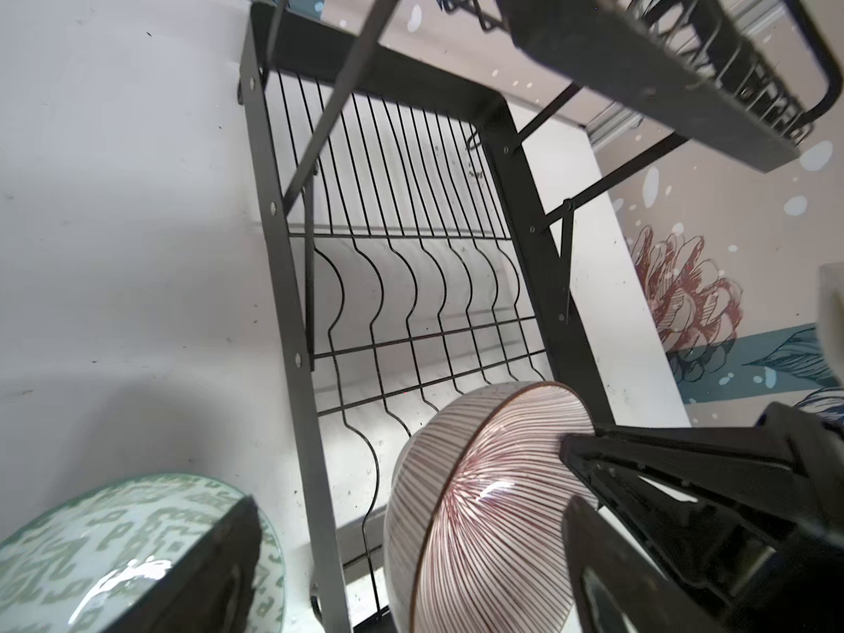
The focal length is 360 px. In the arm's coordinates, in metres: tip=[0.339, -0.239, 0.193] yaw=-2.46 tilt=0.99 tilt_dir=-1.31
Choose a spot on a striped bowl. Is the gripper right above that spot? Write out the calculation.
Striped bowl: pixel (486, 486)
Where the gripper would land: (263, 489)
Offset right in the image ≈ 0.083 m
Offset up in the image ≈ 0.002 m
Image right, in the arm's axes = (cos(yaw), sin(yaw)) = (cos(-2.46), sin(-2.46)) = (-0.777, -0.630)
Image up, in the arm's axes = (-sin(yaw), cos(yaw)) = (0.630, -0.777)
Move = offset right * image right + offset up * image up = 0.083 * (-0.777, -0.630) + 0.002 * (0.630, -0.777) = (-0.063, -0.054) m
Goal = tip + move = (0.339, -0.239) + (-0.063, -0.054) = (0.276, -0.293) m
Length of the move = sqrt((-0.063)^2 + (-0.054)^2) = 0.083 m
Lined up (within 0.02 m)? 0.083 >= 0.02, so no
